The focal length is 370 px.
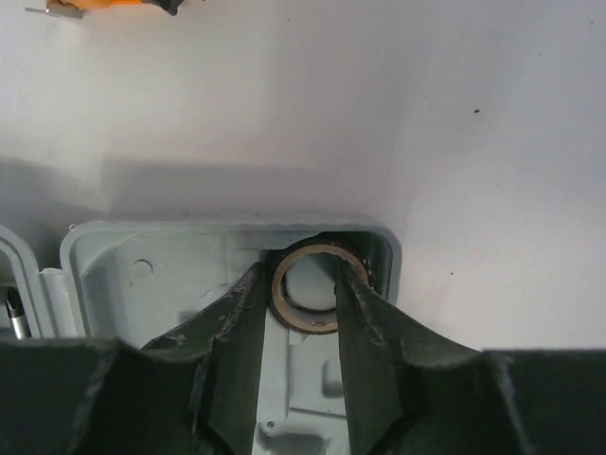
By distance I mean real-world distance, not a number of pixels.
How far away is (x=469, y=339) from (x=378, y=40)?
14.3cm

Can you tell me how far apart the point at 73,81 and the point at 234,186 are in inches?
2.53

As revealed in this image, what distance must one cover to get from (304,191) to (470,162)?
67mm

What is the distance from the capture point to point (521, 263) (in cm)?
16.7

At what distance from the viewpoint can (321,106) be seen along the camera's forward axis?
0.13 m

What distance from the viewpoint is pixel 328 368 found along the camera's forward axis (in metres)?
0.17

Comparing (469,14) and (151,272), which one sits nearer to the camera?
(469,14)

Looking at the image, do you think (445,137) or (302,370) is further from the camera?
(302,370)

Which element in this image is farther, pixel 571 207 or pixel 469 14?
pixel 571 207

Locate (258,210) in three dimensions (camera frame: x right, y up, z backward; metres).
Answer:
(-0.019, 0.007, -0.147)

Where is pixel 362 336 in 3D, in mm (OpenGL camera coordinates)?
(12, -23, -78)

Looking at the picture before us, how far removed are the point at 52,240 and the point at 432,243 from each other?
15.4 cm

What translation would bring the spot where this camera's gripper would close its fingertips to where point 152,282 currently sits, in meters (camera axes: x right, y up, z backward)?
(-0.061, -0.005, -0.001)

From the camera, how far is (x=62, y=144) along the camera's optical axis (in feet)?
0.43

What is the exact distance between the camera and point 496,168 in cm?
14.9

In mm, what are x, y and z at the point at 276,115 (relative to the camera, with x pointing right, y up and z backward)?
(-11, 41, -134)

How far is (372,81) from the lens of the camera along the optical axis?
13.2 centimetres

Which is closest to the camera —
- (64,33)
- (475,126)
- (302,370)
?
(64,33)

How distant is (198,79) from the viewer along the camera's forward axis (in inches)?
5.02

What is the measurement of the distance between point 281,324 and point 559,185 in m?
0.13

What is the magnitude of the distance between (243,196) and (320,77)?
0.172 ft

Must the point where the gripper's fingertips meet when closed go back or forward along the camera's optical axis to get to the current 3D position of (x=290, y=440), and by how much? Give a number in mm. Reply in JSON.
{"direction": "forward", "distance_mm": 34}

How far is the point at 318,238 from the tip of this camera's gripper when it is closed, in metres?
0.02

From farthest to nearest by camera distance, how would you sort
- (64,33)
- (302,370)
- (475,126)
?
1. (302,370)
2. (475,126)
3. (64,33)

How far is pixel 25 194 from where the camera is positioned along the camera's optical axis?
5.43 inches

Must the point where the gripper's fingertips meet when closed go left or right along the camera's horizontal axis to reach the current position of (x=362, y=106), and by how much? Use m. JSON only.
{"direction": "right", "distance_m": 0.023}

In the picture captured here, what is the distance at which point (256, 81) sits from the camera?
0.13 metres
